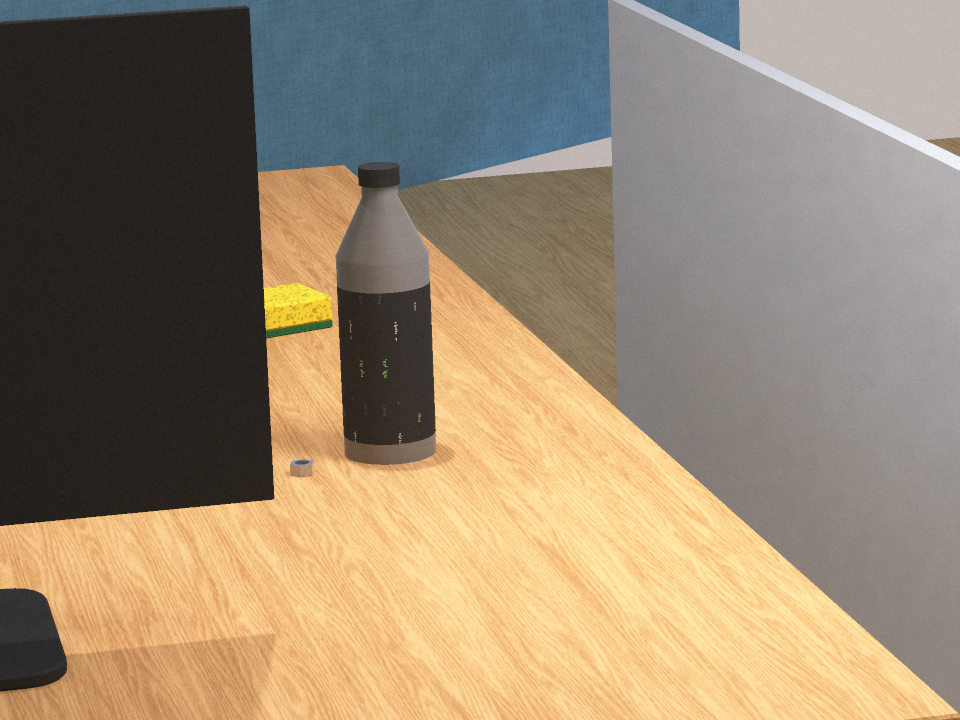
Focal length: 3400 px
Which one is more distant from the lens: the nut at (302, 468) or the spot at pixel (245, 24)? Return JSON.
Answer:
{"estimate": "nut at (302, 468)"}
How much distance lies between the nut at (302, 468) and the spot at pixel (245, 24), point to point, in feet? Return JSON.
Answer:
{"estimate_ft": 1.6}
Give an estimate of the distance between the spot at pixel (345, 356) and the spot at pixel (419, 415). Report lengths in feet. Return JSON.
Answer:
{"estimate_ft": 0.2}
Is the bottle at (385, 328) set back farther from the camera than the spot at pixel (172, 159)? Return JSON.
Answer:
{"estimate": true}
The spot at pixel (419, 415) is less than 20 feet from camera, true? Return JSON.
Answer:
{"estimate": true}
what is distance between the spot at pixel (24, 141) and the bottle at (385, 328)
Report lengths in feet. Return JSON.
Answer:
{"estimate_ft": 1.5}
Along the viewing direction, how far away is the spot at pixel (24, 141), in feet? Return JSON.
Answer:
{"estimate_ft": 6.7}
